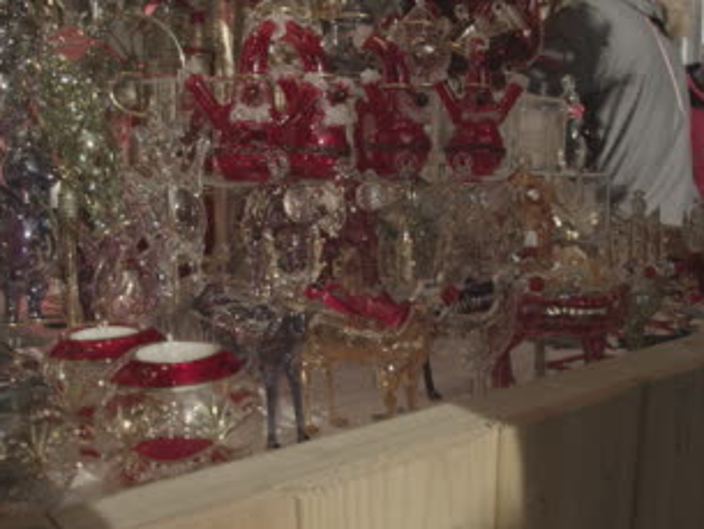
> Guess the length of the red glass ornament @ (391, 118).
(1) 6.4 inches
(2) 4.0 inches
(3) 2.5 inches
2
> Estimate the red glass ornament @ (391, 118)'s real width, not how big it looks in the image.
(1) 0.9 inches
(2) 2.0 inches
2
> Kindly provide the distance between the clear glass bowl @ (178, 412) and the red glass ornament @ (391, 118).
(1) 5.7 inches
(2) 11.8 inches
2
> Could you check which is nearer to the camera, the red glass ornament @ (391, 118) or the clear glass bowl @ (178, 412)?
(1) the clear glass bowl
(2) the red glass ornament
1
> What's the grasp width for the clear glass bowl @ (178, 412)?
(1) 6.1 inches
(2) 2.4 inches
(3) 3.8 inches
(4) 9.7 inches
3
